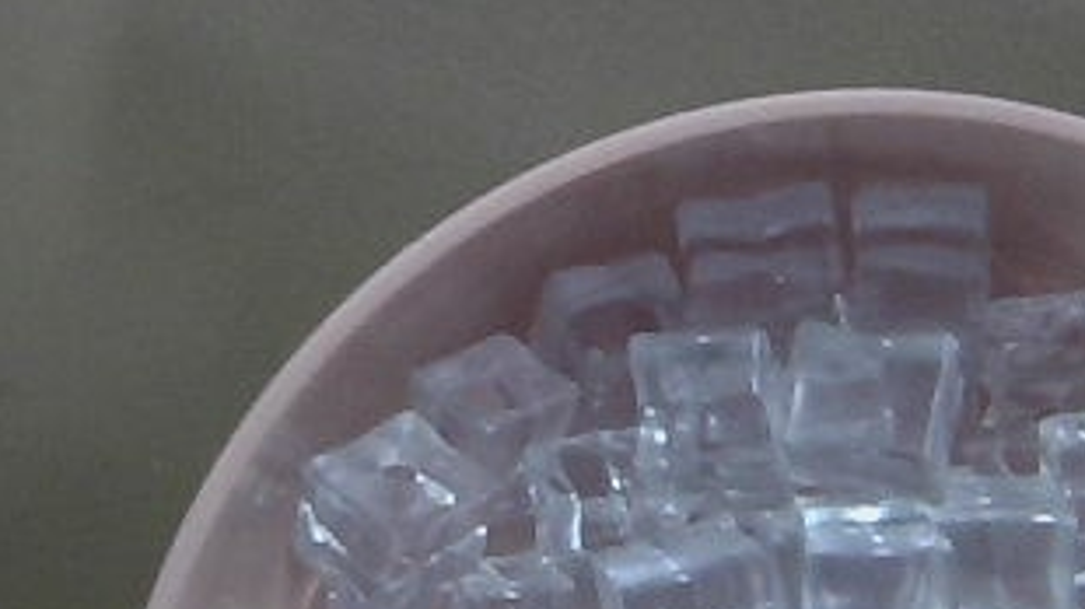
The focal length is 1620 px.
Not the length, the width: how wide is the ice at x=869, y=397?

around 2.6 cm

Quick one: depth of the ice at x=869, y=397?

around 24.8 cm

